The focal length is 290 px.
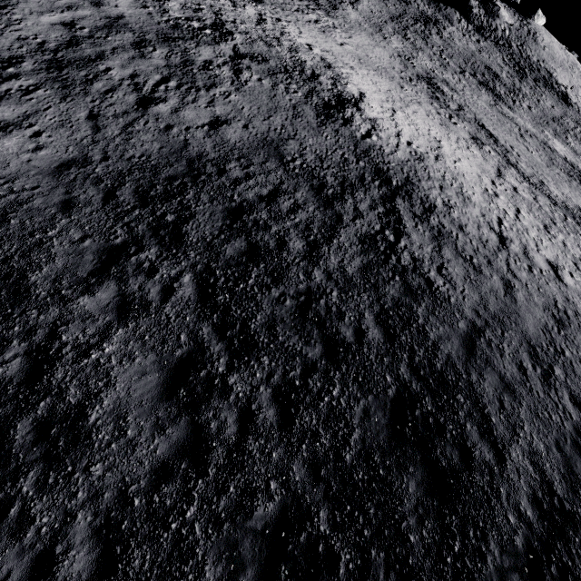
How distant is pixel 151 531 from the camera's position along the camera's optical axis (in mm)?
5574

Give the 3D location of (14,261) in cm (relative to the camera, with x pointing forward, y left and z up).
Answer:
(771, 734, 76)

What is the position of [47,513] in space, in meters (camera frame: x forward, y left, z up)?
(5.41, 4.53, -4.15)

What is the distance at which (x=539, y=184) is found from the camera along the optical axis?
25.2 m

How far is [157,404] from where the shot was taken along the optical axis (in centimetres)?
676

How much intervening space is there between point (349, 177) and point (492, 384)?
10.2 m

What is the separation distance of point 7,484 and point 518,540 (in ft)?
36.0

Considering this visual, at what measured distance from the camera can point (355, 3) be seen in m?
43.6

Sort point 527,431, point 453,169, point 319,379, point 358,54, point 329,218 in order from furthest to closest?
point 358,54 > point 453,169 > point 329,218 > point 527,431 > point 319,379

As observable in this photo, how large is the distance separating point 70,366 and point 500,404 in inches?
464

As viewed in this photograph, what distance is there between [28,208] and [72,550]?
8769 mm

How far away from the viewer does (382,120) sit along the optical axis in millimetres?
19625

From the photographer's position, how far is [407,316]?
32.4 feet

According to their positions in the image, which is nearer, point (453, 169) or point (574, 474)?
point (574, 474)

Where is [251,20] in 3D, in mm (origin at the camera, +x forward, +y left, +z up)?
(23000, 3055, 21383)

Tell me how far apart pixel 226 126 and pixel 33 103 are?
7.09m

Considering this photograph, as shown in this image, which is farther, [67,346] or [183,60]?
[183,60]

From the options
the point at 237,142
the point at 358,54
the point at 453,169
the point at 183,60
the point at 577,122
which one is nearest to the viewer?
the point at 237,142

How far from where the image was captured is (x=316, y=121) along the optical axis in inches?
635

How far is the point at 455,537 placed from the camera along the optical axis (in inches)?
258

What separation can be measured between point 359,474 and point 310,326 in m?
3.92

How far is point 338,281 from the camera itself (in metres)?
10.0

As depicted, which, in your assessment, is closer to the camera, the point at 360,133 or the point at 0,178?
the point at 0,178
